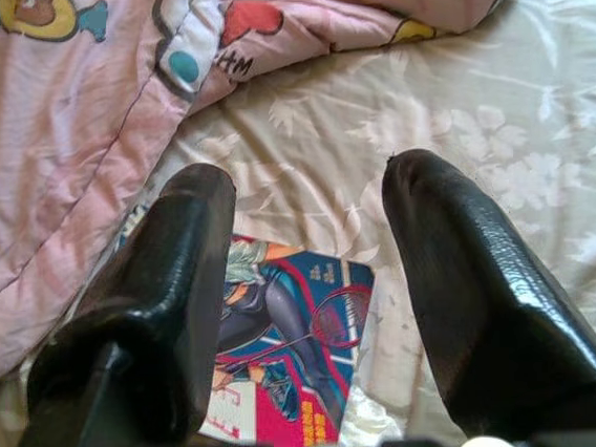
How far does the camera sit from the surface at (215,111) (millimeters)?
422 mm.

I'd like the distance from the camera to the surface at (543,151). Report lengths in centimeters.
40.3 cm.

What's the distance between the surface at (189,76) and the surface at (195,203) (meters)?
0.342 m.

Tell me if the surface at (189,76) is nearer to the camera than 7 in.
No.

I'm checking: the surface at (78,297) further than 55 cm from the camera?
No.

